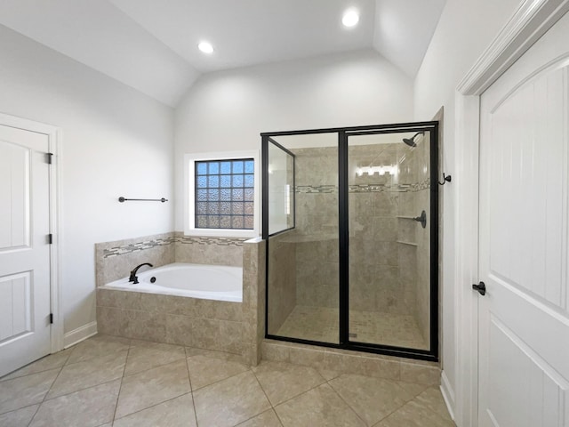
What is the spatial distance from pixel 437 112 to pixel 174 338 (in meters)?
2.93

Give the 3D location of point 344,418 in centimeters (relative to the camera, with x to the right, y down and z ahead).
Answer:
(37, 125, 157)

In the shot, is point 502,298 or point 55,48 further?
point 55,48

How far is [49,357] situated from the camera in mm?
2209

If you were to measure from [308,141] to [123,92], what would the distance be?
7.19 ft

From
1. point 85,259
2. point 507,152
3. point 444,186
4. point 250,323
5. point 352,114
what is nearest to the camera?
point 507,152

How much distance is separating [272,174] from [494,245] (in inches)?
69.5

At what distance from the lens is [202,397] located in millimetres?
1743

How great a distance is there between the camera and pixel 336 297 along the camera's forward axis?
2.55 metres

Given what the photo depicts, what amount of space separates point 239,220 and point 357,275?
1840mm

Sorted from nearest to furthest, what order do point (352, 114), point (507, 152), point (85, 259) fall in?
point (507, 152), point (85, 259), point (352, 114)

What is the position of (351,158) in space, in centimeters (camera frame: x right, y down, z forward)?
(63, -52, 243)

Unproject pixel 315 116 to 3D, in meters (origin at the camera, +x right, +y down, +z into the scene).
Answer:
(0.38, -1.19, 3.16)

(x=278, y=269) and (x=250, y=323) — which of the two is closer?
(x=250, y=323)

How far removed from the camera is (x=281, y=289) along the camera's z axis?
103 inches

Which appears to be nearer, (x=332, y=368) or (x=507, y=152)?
(x=507, y=152)

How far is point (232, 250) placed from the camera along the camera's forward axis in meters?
3.43

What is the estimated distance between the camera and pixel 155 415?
5.19 feet

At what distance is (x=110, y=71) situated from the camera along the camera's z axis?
272cm

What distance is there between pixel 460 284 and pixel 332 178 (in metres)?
1.54

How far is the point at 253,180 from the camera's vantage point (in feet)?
11.6

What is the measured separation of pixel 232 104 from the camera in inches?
134

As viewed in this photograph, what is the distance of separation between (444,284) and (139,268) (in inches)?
119
